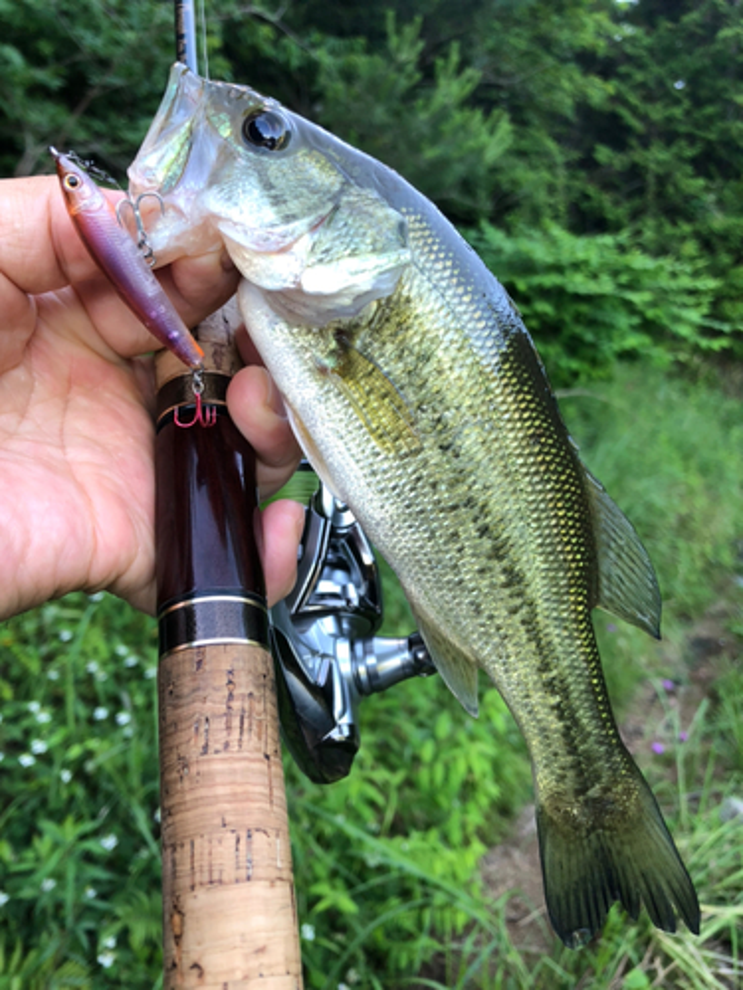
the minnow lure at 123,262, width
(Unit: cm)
0.8 cm
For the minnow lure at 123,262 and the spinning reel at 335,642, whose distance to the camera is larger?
the spinning reel
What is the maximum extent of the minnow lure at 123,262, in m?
0.055 m
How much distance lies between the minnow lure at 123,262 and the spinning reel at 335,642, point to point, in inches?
4.5 in
